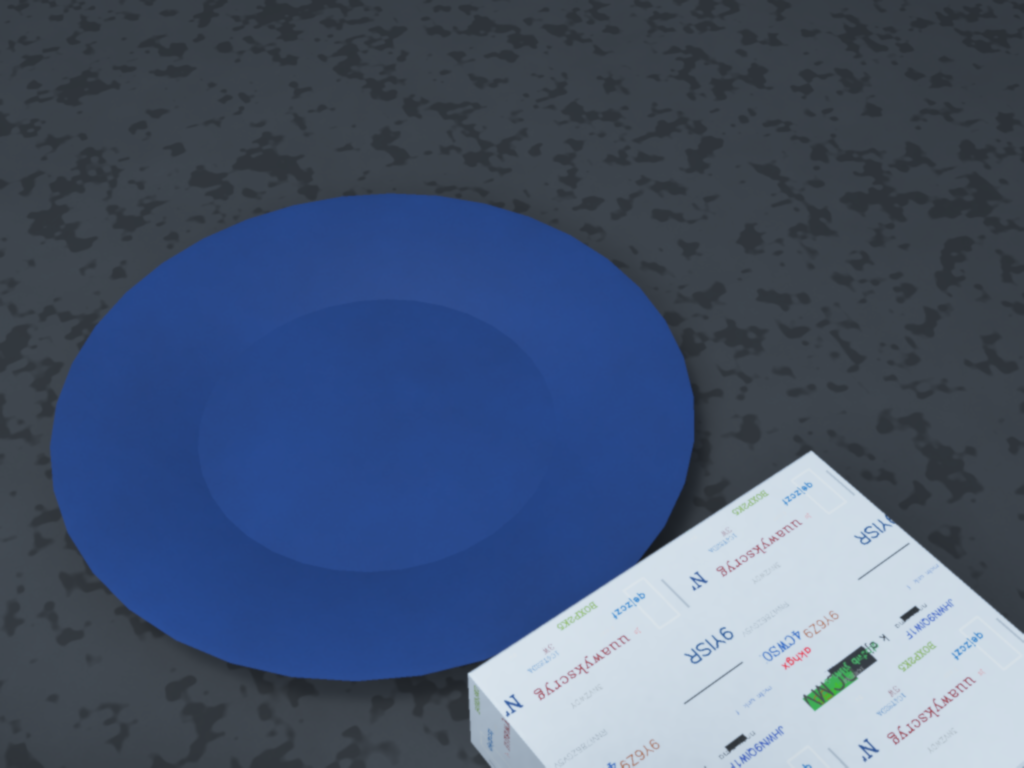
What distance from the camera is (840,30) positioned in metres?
0.624

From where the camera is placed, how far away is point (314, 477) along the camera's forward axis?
452 mm

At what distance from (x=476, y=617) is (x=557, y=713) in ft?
0.181

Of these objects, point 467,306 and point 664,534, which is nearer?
point 664,534

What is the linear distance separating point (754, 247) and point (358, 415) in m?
0.164

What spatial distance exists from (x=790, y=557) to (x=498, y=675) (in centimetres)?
8.8

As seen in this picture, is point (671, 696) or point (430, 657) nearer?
point (671, 696)

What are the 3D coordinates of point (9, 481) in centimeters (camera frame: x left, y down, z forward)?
(16.0, 3.1, 45.6)

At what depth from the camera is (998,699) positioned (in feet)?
1.183

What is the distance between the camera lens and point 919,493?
45.2 cm

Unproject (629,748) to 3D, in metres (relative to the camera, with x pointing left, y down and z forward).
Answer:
(-0.029, 0.090, 0.352)

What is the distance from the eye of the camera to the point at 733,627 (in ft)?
1.230

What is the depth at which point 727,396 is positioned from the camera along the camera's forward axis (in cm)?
48.0

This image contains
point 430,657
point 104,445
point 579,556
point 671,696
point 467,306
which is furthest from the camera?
point 467,306

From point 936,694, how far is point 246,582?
194 millimetres

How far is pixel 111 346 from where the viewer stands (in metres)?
0.476

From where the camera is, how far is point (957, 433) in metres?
0.469
